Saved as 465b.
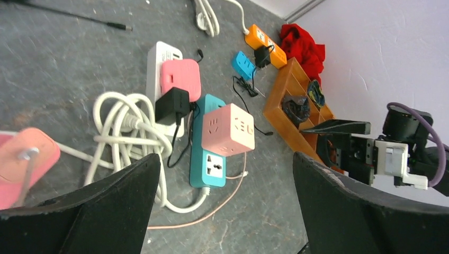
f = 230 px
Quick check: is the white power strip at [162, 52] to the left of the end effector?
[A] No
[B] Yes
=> B
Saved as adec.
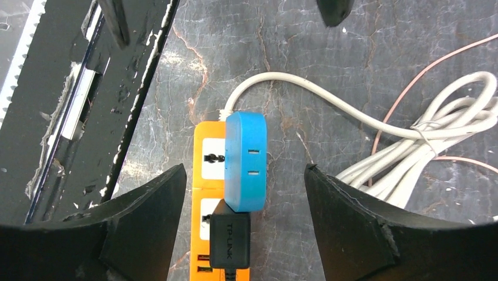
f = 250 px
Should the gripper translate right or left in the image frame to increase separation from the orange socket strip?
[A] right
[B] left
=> A
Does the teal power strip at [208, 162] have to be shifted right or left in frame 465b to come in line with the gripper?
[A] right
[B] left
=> A
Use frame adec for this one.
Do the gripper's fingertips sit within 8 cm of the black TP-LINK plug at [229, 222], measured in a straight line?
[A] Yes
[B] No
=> A
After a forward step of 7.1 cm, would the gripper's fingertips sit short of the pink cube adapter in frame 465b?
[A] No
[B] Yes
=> B
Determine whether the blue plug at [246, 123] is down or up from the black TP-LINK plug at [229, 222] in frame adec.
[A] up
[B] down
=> A
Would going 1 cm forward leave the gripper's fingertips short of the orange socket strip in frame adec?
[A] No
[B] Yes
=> B
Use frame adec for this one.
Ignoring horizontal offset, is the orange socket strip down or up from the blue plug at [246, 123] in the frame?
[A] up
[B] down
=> B
